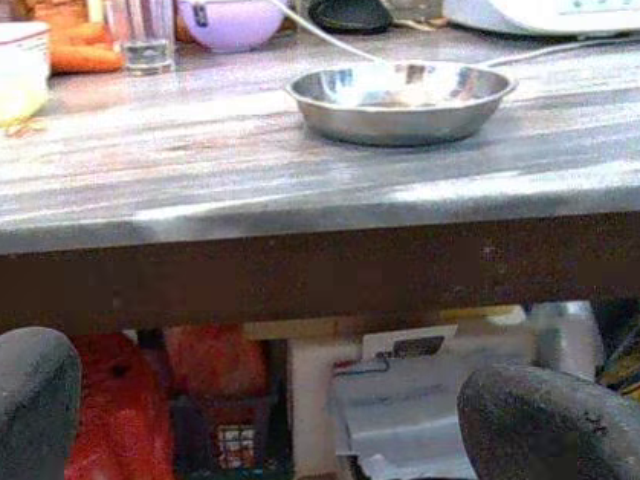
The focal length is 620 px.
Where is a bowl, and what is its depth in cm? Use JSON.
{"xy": [229, 20], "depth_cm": 73.5}
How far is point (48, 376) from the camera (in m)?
0.09
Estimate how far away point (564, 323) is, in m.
0.94
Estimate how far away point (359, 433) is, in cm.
83.7
